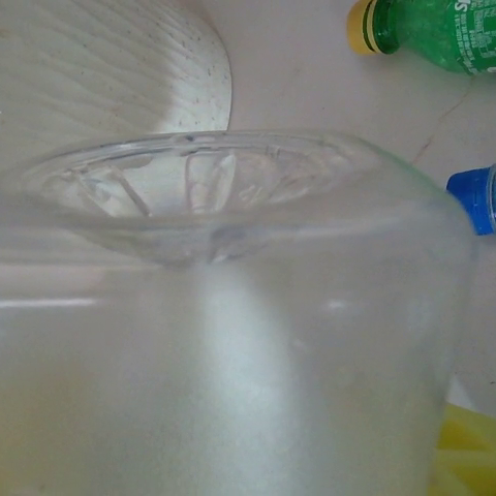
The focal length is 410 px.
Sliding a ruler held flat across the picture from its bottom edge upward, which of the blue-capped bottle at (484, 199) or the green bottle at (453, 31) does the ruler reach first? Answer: the blue-capped bottle
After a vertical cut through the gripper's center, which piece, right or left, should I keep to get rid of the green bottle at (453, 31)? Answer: left
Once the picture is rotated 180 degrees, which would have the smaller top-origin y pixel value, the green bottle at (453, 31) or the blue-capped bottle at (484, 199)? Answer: the blue-capped bottle
